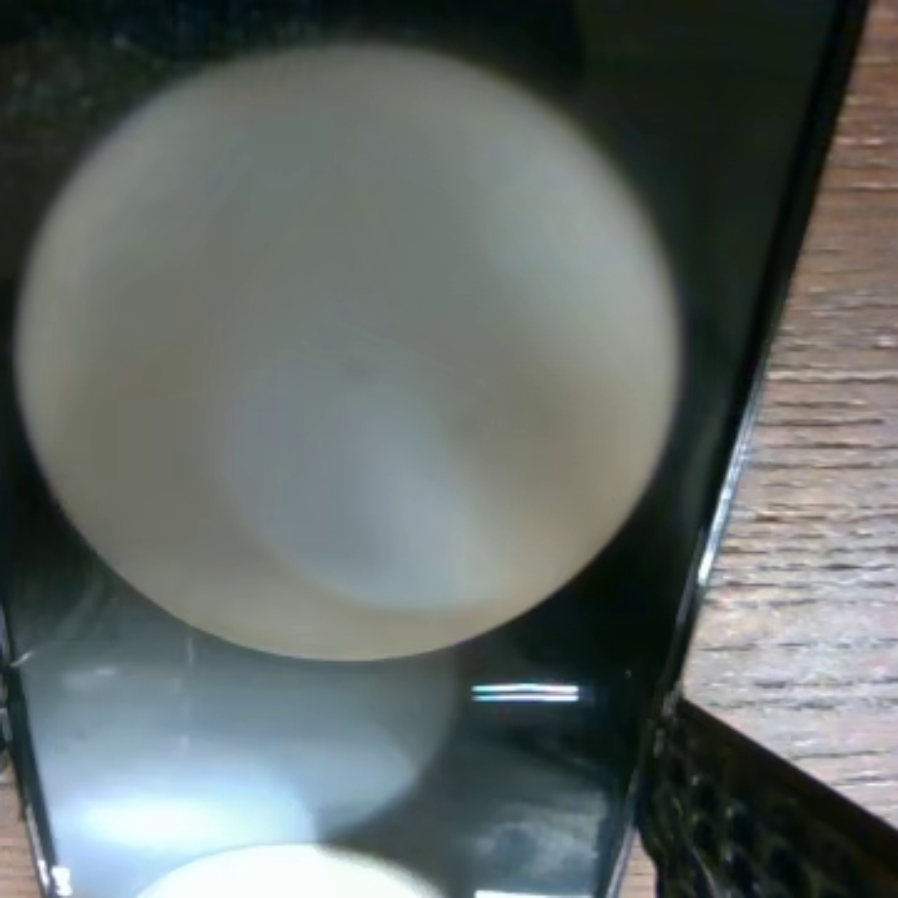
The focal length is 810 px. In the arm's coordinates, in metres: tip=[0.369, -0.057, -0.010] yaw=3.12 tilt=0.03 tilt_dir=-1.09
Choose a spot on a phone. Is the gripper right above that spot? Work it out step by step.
Phone: pixel (445, 762)
Going straight down, the gripper lands at: (325, 737)
Offset right in the picture ≈ 0.014 m
Offset up in the picture ≈ -0.002 m
Picture right, in the arm's axes = (cos(yaw), sin(yaw)) = (cos(3.12), sin(3.12)) = (-1.000, 0.022)
Picture up, in the arm's axes = (-sin(yaw), cos(yaw)) = (-0.022, -1.000)
Move = offset right · picture right + offset up · picture up = 0.014 · (-1.000, 0.022) + (-0.002) · (-0.022, -1.000) = (-0.014, 0.002) m
Target = tip + move = (0.369, -0.057) + (-0.014, 0.002) = (0.355, -0.055) m
Length of the move = √((-0.014)² + 0.002²) = 0.014 m
Lined up (within 0.02 m)? 0.014 < 0.02, so yes
